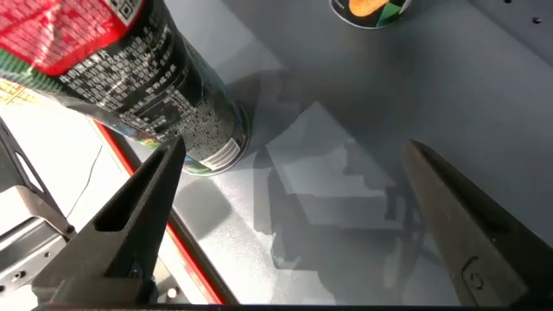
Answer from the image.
Is the separation between the surface at (183, 279) and the camera under 10 in? -> yes
Estimate the camera's range to the surface at (348, 123). (Unit: inches) No need to be exact. -> about 9 in
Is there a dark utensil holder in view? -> no
